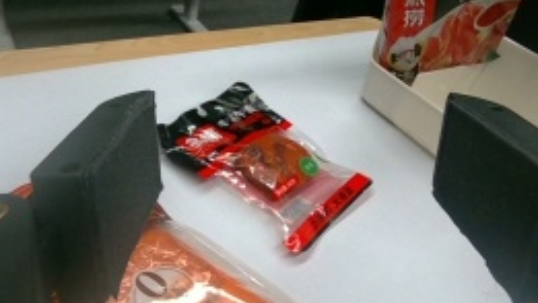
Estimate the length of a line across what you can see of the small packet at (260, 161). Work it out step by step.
True size ~ 15.1 cm
Edge pixels: (193, 109), (335, 219)
Apparent size = sqrt((335 - 193)**2 + (219 - 109)**2) = 180 px
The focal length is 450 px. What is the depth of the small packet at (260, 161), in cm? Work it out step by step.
Distance from the camera = focal length * true size / apparent size = 450 * 15.1 / 180 = 37.8 cm
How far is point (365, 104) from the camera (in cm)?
48.8
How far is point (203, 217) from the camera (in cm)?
31.4
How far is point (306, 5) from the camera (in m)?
1.626
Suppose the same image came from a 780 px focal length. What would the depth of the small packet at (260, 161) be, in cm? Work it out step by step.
Distance from the camera = focal length * true size / apparent size = 780 * 15.1 / 180 = 65.4 cm
